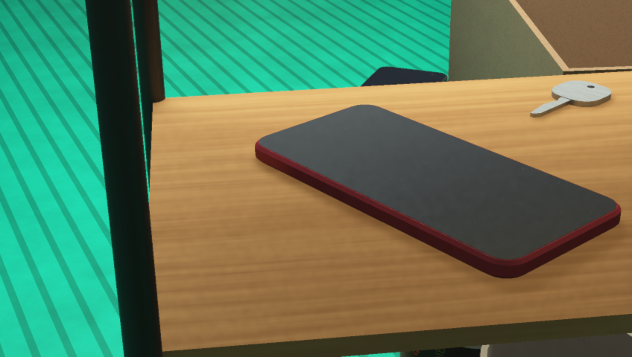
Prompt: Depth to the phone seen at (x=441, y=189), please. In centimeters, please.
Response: Somewhere near 46.9 cm.

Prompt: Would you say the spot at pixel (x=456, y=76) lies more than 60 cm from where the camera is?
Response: Yes.

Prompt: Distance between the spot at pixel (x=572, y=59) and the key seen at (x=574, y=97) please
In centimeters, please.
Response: About 54.8 cm apart.

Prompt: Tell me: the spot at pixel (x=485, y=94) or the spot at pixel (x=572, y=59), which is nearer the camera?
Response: Should be the spot at pixel (x=485, y=94).

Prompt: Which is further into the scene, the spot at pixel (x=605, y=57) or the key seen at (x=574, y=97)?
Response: It would be the spot at pixel (x=605, y=57).

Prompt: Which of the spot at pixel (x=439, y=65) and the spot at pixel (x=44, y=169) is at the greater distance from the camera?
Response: It would be the spot at pixel (x=439, y=65).

